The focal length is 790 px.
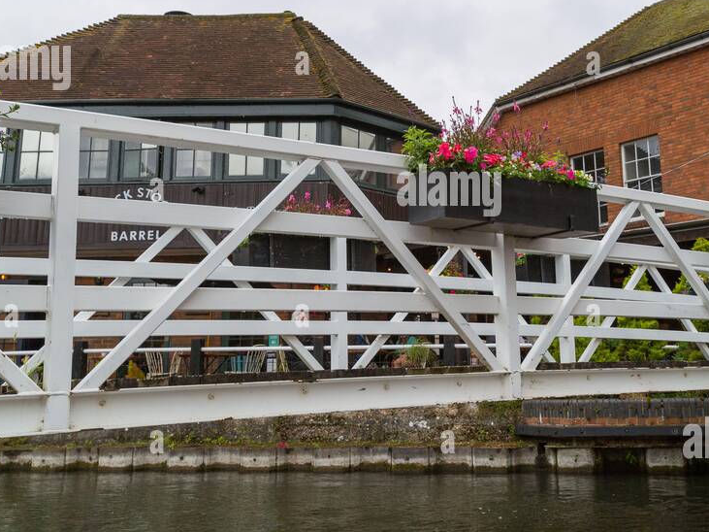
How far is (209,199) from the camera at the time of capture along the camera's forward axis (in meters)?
18.5

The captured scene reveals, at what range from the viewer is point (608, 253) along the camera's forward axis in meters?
5.52

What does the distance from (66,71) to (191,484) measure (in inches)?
455

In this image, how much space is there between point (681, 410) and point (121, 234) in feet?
40.7

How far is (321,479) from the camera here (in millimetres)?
13983

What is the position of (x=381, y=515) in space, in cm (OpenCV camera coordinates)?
(37, 318, 1024)

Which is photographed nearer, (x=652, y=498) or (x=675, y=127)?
(x=652, y=498)

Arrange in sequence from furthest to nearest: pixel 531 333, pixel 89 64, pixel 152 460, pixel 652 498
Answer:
pixel 89 64 → pixel 152 460 → pixel 652 498 → pixel 531 333

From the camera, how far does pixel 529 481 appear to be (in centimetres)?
1258

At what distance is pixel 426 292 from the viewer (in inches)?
190

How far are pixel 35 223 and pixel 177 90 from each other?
4.41 m

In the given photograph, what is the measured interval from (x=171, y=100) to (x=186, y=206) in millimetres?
15656

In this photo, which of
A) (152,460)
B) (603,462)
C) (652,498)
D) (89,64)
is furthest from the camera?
(89,64)

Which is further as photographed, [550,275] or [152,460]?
[152,460]

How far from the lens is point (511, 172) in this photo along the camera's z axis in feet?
15.9

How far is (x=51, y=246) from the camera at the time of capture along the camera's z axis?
381cm

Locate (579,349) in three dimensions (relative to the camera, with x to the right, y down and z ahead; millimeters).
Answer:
(3782, 1413, 12928)

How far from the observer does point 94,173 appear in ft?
61.9

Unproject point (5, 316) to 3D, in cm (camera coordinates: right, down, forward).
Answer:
(-386, 56, 936)

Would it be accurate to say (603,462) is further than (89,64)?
No

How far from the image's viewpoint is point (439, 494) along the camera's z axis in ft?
38.4

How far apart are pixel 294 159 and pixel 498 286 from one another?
1.58 m

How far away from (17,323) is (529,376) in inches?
121
